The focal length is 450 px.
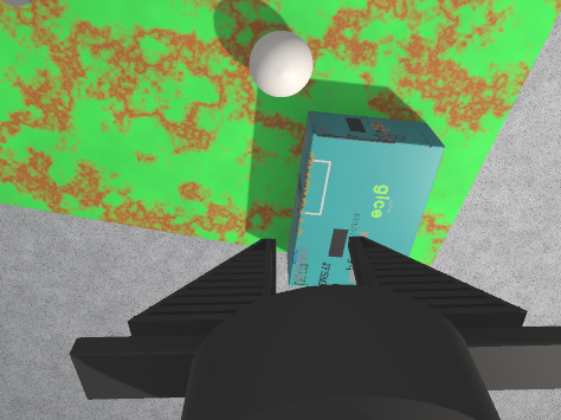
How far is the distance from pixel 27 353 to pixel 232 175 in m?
1.915

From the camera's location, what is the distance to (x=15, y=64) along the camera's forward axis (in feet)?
1.208

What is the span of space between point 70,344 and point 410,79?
1926 millimetres

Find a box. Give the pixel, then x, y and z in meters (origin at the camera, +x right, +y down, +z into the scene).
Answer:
(358, 192), at (0.064, -0.015, 0.377)

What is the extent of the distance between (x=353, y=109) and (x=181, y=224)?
0.660ft

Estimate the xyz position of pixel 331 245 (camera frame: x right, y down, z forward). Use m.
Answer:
(0.046, 0.032, 0.406)

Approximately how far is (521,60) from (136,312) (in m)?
1.707

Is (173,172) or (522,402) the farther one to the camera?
(522,402)

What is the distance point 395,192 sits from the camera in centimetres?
37.7

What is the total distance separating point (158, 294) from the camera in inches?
68.88

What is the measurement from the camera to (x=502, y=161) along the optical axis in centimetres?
146.8

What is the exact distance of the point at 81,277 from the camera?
5.577 ft

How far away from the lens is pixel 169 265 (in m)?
1.676

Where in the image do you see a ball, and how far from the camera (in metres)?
[281, 63], 0.324 metres

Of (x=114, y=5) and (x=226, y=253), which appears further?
(x=226, y=253)

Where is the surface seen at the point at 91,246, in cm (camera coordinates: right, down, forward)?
(-67.8, 13.2, 162.5)

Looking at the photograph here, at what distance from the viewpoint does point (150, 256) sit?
165.1 cm

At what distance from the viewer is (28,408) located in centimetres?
211.5
